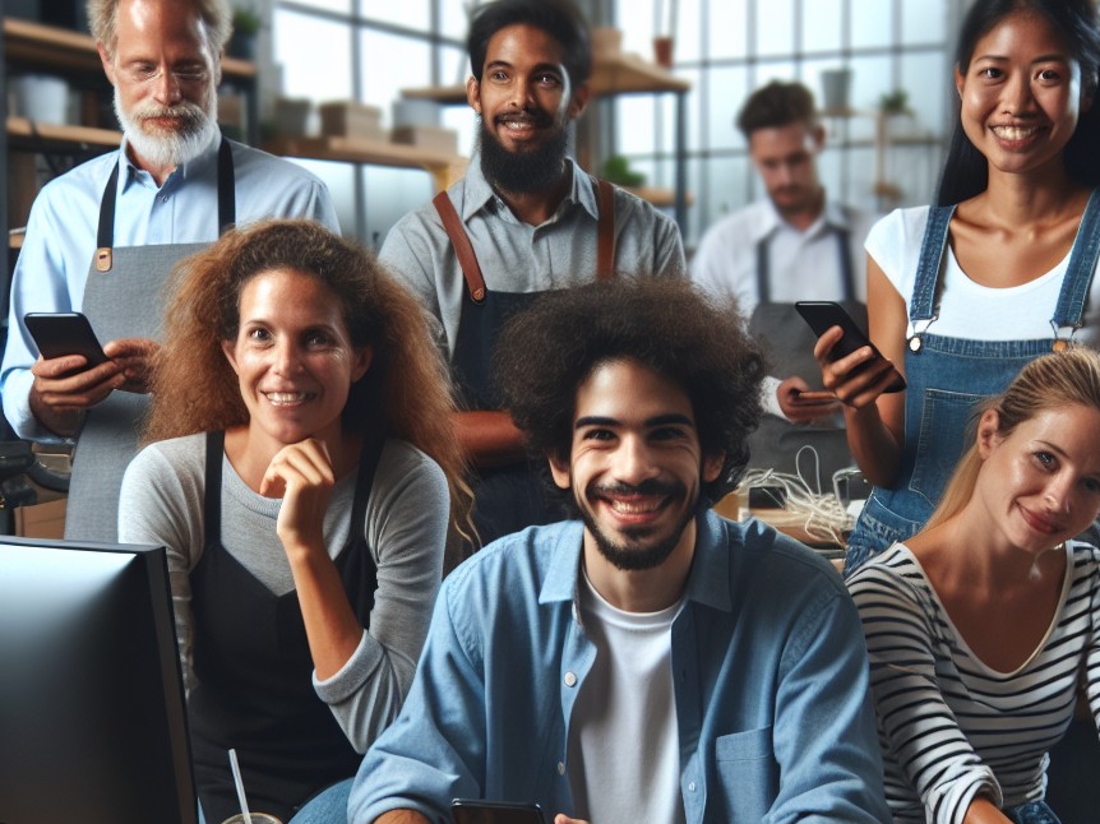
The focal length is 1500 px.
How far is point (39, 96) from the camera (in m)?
4.512
